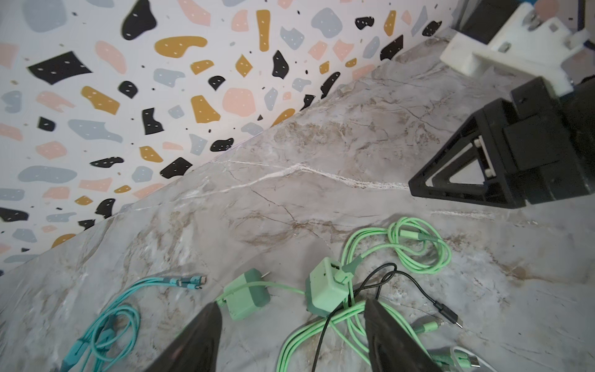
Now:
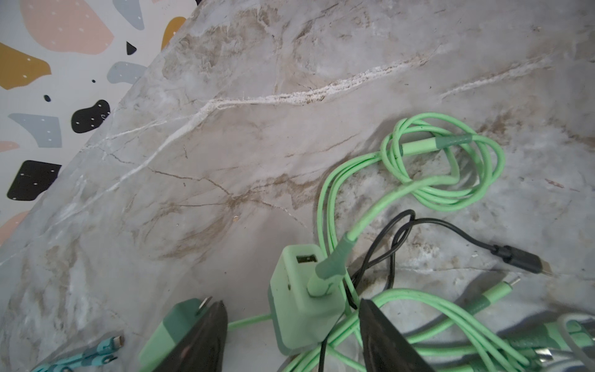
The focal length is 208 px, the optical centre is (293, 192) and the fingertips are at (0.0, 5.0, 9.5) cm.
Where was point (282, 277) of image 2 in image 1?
[321, 270]
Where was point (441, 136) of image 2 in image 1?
[423, 234]
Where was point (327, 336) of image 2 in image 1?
[332, 315]
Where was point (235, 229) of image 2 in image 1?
[292, 241]
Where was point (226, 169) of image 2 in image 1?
[297, 206]
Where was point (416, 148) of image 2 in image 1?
[407, 234]
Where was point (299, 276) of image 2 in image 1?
[331, 270]
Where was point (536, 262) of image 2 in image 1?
[455, 317]
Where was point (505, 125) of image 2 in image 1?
[461, 241]
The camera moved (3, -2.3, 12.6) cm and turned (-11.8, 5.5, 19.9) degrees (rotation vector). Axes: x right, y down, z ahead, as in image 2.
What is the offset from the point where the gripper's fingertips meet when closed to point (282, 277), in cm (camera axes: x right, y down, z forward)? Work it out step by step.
Match in image 1: (321, 270)
Lens distortion: small
Corrected for the turn = (321, 270) rotated by (11.8, -5.5, -19.9) degrees = (317, 214)
Disparity in y = 214 − 277 = -63 px
Pixels from centre = 214 − 192 = 22 px
Depth = (focal length × move down − pixels from centre × move ahead) / disparity = (208 × (-2.3) − 22 × 12.6) / (-63) = (-478.4 − 277.2) / (-63) = -755.6 / (-63) = 12.0 cm
Right of the camera ≈ -0.6 cm
Down from the camera ≈ 4.5 cm
From the fingertips = (right, down, depth) − fingertips = (-0.6, 4.5, 12.0) − (0.0, 5.0, 9.5) = (-0.6, -0.5, 2.5) cm
If I closed now, would that point be between the fingertips? no
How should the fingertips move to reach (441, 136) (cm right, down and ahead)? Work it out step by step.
Match in image 1: (423, 234)
Lens distortion: small, but non-square pixels can throw off triangulation
Estimated depth ≈ 13.3 cm
Right of the camera ≈ 9.5 cm
Down from the camera ≈ -3.4 cm
From the fingertips = (right, down, depth) − fingertips = (9.5, -3.4, 13.3) − (0.0, 5.0, 9.5) = (9.5, -8.4, 3.8) cm
If I closed now, would that point be between the fingertips? no
